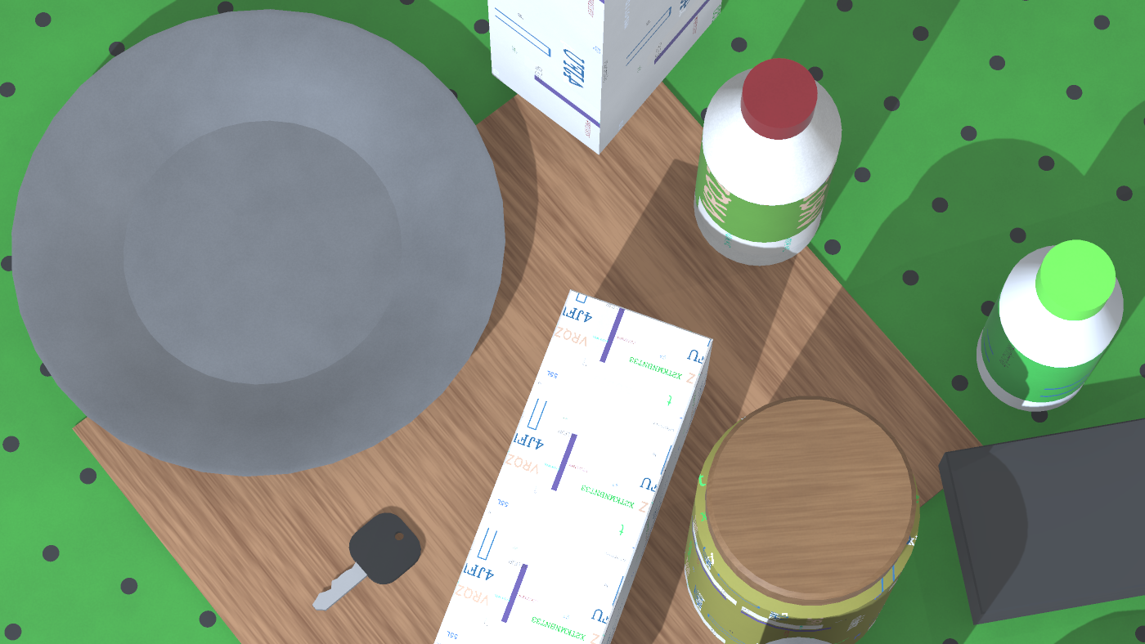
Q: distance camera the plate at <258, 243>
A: 126 centimeters.
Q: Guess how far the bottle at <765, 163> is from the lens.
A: 116 centimeters.
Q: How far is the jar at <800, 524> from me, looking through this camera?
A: 110 centimeters.
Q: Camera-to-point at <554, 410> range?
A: 117 centimeters.
